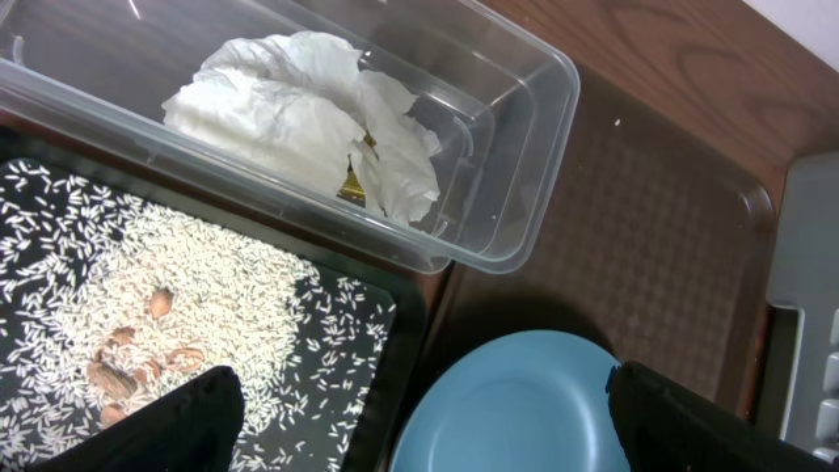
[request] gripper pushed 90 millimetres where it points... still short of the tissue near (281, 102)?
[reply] Yes
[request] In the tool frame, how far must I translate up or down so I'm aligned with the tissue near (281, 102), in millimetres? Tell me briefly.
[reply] Move 38 millimetres up.
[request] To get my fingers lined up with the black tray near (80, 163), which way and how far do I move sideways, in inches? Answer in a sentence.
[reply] Lining my fingers up with the black tray near (80, 163) takes a sideways move of 7.9 inches left.
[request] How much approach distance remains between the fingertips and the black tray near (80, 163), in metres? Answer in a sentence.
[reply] In the gripper's forward direction, the gap from the tips to the black tray near (80, 163) measures 0.169 metres.
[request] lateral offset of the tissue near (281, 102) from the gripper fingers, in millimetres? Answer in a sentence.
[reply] Compared with the fingertips, the tissue near (281, 102) sits off to the side by 73 millimetres left.
